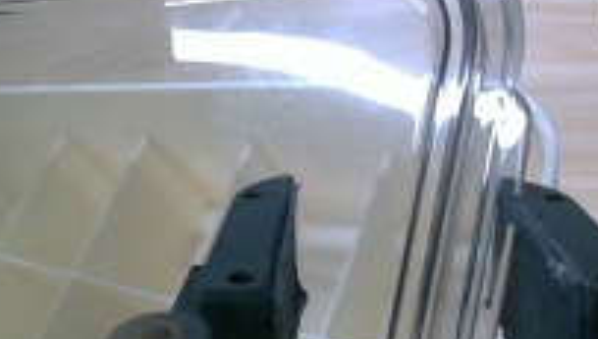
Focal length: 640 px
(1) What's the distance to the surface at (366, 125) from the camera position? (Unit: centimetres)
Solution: 19.6 centimetres
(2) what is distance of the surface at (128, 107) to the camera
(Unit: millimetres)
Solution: 255 millimetres
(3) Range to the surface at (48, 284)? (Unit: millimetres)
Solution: 253 millimetres
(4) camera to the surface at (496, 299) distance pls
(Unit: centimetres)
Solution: 9.8 centimetres
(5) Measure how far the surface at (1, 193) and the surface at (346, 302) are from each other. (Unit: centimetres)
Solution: 19.6 centimetres
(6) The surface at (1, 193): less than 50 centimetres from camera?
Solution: yes
